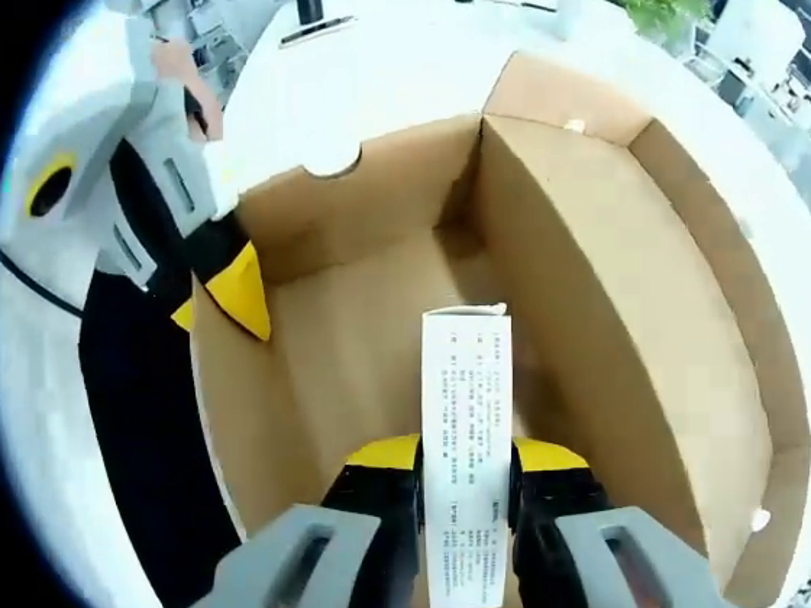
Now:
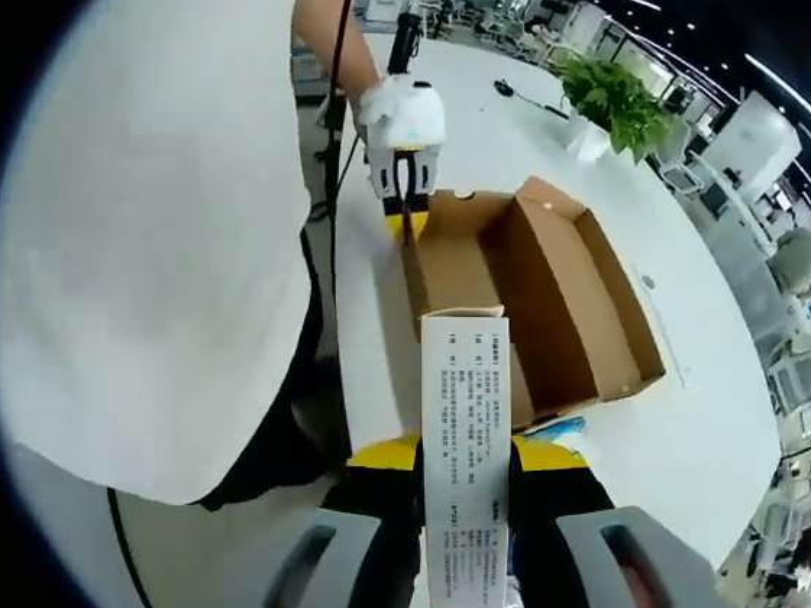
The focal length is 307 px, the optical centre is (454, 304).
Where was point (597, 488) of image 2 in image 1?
on the gripper
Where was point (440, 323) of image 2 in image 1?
moved
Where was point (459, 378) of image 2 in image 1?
moved
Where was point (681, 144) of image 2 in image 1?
[690, 34]
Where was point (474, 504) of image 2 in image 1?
moved
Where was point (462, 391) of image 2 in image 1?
moved
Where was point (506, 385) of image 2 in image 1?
moved
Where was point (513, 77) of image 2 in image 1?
out of view
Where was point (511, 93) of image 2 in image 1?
out of view
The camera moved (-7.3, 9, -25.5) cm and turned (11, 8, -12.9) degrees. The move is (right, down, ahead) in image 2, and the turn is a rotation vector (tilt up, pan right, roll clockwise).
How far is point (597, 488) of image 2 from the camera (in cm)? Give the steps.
In image 1: it moves with the camera, so can't triangulate
Depth ≈ 6.7 cm
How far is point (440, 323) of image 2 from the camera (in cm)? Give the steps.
In image 1: it moved, so can't triangulate
Depth ≈ 9.5 cm
